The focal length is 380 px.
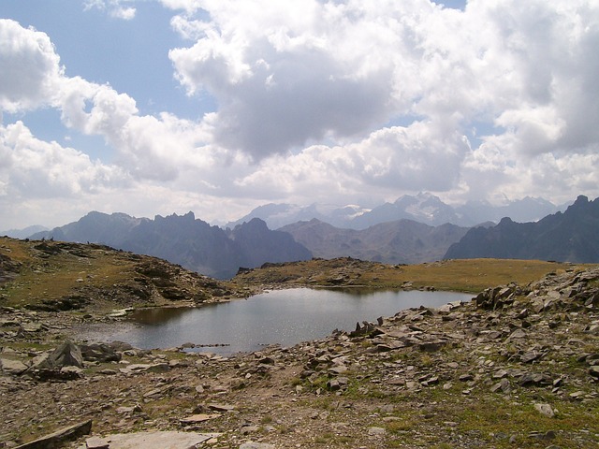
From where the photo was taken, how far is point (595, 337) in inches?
903

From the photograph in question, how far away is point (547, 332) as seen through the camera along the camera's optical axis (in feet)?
84.1

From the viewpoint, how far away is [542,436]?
13.7 meters

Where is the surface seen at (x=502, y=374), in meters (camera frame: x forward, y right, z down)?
(19.73, 10.49, 7.78)

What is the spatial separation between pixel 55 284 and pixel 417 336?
7834 cm

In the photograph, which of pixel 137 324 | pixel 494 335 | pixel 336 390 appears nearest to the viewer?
pixel 336 390

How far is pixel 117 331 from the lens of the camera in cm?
5981

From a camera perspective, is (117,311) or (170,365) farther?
(117,311)

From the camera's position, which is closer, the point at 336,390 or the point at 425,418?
the point at 425,418

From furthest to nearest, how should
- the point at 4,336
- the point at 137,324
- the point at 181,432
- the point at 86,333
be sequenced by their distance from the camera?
the point at 137,324, the point at 86,333, the point at 4,336, the point at 181,432

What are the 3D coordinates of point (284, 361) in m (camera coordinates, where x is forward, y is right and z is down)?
(31.42, -1.27, 11.30)

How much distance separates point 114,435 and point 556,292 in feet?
113

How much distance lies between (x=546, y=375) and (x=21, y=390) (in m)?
32.5

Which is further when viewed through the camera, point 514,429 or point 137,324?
point 137,324

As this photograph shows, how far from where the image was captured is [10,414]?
2216 cm

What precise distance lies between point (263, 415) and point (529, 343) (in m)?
16.9

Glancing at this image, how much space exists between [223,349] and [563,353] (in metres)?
38.1

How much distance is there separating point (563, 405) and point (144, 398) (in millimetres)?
22971

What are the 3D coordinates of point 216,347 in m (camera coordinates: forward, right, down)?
(50.09, -10.88, 16.17)

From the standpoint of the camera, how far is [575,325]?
84.9 ft

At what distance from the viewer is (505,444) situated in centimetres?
1361

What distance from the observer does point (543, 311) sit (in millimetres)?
30688

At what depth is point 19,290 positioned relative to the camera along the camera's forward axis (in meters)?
72.7
